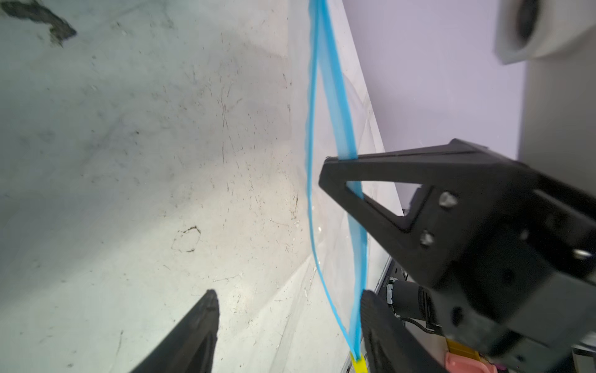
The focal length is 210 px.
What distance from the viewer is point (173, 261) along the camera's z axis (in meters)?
0.170

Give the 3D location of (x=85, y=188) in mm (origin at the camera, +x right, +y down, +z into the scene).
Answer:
(-138, 3, 140)

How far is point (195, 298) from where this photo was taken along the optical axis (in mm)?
177

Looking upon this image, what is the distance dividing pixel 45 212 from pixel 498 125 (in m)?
0.749

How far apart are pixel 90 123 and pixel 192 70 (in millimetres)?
100

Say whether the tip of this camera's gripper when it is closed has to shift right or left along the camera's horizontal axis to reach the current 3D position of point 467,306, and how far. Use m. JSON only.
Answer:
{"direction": "right", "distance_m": 0.072}

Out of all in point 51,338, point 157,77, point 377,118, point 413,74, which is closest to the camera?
point 51,338

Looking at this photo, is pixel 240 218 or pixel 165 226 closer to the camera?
pixel 165 226

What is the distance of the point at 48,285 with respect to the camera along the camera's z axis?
122mm

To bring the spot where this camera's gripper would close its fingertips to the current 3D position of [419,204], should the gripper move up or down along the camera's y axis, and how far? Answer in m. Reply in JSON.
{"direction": "up", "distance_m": 0.040}

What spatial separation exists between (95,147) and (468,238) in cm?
22.8

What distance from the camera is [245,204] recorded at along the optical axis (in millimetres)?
227

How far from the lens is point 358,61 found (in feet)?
1.822

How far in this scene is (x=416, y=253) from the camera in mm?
108

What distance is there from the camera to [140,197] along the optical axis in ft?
0.528

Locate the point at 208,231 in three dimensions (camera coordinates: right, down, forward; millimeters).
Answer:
(-78, 41, 194)

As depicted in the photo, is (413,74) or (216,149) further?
(413,74)

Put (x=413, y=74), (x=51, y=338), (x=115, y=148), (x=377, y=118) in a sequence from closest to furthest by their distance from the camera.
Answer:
(x=51, y=338) < (x=115, y=148) < (x=413, y=74) < (x=377, y=118)

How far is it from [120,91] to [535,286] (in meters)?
0.256

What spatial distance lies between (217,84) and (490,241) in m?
0.249

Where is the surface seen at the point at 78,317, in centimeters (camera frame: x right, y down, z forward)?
(-13.2, 7.7, 12.8)

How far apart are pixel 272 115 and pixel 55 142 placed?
0.664 feet

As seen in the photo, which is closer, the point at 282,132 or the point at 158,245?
the point at 158,245

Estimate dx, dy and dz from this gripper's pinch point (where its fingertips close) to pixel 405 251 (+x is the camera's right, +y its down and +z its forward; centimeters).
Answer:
(6.1, -1.7, 1.7)

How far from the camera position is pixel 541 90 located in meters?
0.091

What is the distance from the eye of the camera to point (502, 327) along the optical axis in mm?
79

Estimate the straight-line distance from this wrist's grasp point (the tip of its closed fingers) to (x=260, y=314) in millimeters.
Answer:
152
